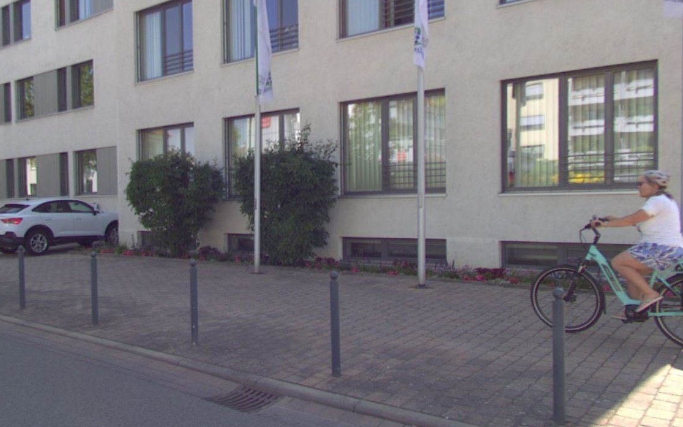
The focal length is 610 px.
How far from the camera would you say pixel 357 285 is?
33.4 feet

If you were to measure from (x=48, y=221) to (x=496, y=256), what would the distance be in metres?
11.8

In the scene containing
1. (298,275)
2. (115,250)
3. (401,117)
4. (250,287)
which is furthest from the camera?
(115,250)

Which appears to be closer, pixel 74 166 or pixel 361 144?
pixel 361 144

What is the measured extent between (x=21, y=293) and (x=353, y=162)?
23.9 ft

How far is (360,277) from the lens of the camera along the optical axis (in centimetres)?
1103

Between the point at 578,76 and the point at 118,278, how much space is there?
29.5ft

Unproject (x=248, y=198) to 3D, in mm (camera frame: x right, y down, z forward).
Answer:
(-1927, -304, 12405)

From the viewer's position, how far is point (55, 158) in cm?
2314

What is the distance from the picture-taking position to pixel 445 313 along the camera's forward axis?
26.3ft

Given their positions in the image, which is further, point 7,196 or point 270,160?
point 7,196

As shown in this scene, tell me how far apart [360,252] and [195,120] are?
5927 millimetres

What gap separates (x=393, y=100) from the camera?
12.7 m

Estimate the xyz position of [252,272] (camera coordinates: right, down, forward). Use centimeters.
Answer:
(-173, 113, 1174)

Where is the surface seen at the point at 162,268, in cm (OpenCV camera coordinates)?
(-390, 116, 1294)

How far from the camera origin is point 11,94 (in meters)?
24.7

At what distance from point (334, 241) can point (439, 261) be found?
2.30m

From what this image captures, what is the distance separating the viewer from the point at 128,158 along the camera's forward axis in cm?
1672

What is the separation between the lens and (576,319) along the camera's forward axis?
7009mm

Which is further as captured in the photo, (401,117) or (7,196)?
(7,196)

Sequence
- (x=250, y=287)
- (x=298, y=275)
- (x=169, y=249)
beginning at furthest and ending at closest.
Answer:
1. (x=169, y=249)
2. (x=298, y=275)
3. (x=250, y=287)

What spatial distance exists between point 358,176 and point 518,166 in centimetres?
338

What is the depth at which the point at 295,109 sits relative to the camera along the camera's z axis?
13.9 metres
